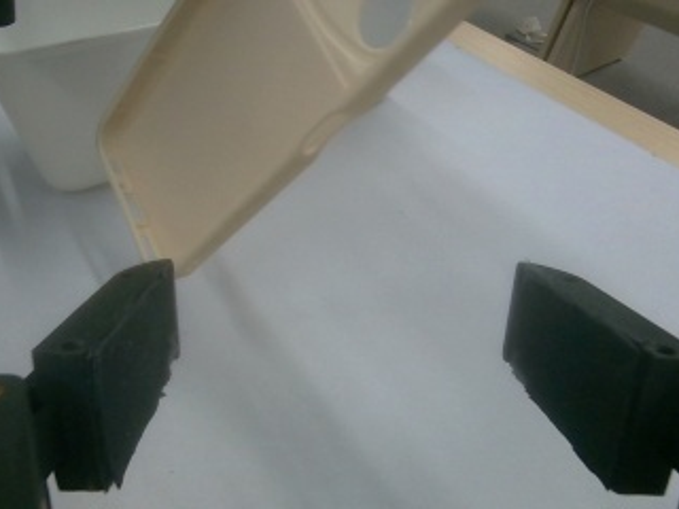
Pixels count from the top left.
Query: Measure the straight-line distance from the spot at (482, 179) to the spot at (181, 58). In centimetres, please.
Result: I'd say 20.8cm.
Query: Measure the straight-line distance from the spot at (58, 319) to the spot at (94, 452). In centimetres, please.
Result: I'd say 17.8cm.
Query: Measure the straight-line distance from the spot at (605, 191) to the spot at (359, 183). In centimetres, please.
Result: I'd say 15.9cm.
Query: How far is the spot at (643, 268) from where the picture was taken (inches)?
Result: Estimated at 10.6in.
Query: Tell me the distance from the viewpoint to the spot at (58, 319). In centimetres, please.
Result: Maybe 21.1cm.
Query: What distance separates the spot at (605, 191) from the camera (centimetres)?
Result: Estimated at 31.2cm.
